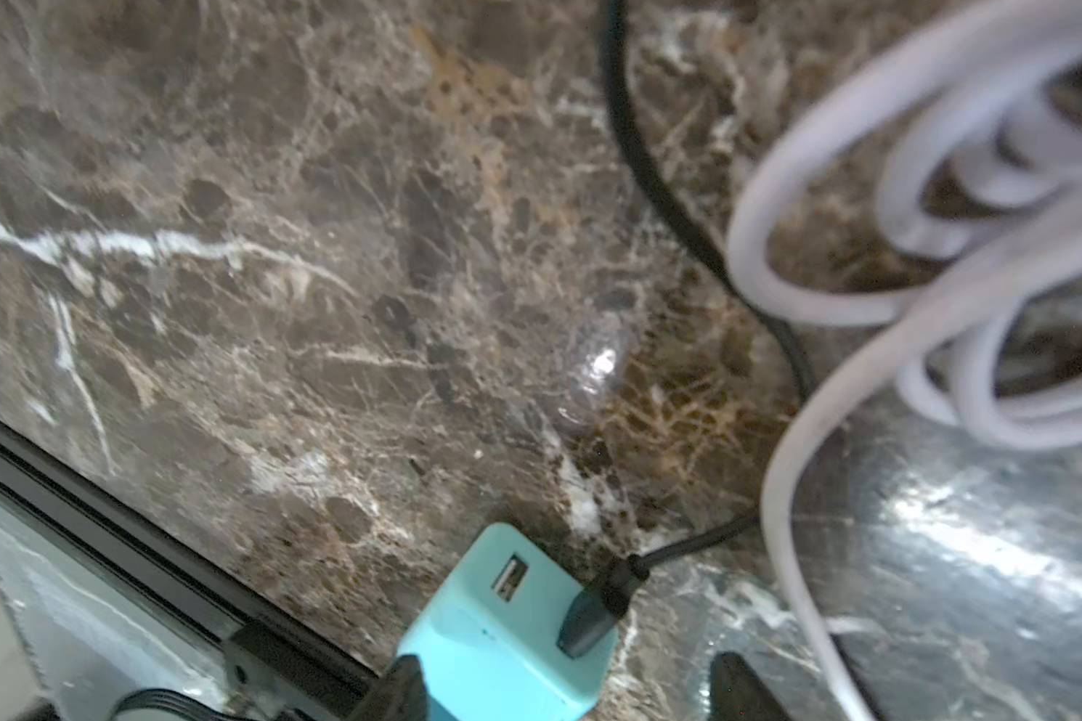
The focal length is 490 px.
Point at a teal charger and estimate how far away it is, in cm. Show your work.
Location: (510, 692)
Edge pixels: (435, 594), (577, 720)
Size in the image = sqrt((577 - 435)^2 + (720 - 594)^2) = 190 px
Real size ≈ 3.8 cm
Distance = focal length * real size / size in the image = 490 * 3.8 / 190 = 9.8 cm
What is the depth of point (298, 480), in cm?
14.8
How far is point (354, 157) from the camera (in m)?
0.099
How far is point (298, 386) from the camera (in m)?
0.132
